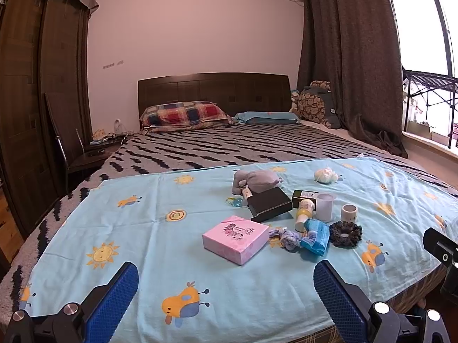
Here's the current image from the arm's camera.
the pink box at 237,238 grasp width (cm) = 7.9
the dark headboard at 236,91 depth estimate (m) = 1.855
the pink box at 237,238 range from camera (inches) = 12.3
